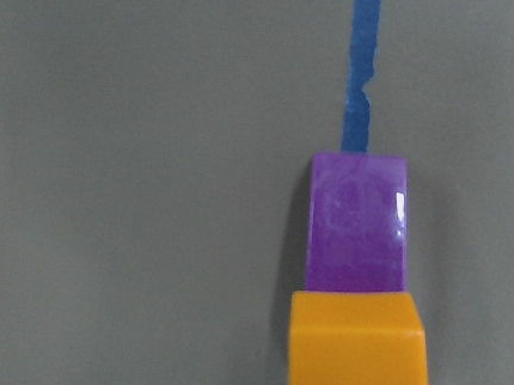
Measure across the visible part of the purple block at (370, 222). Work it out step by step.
Physical span ≈ 3.1 cm
Endpoints: (310, 222), (405, 222)
Span in pixels = 405 − 310 = 95 px
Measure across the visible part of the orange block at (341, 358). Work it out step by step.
Physical span ≈ 3.2 cm
Endpoints: (289, 358), (426, 358)
Span in pixels = 426 − 289 = 137 px
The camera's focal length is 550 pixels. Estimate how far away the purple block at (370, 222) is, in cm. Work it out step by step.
Distance from the camera = focal length × physical span ÷ span in pixels = 550 × 3.1 ÷ 95 = 17.9 cm
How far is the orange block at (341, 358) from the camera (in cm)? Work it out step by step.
Distance from the camera = focal length × physical span ÷ span in pixels = 550 × 3.2 ÷ 137 = 12.8 cm
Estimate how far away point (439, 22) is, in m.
0.200
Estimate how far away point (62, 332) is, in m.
0.211
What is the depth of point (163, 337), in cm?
20.9
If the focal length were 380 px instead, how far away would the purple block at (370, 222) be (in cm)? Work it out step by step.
Distance from the camera = focal length × physical span ÷ span in pixels = 380 × 3.1 ÷ 95 = 12.4 cm
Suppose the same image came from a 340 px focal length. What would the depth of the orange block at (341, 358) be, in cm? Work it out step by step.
Distance from the camera = focal length × physical span ÷ span in pixels = 340 × 3.2 ÷ 137 = 7.9 cm
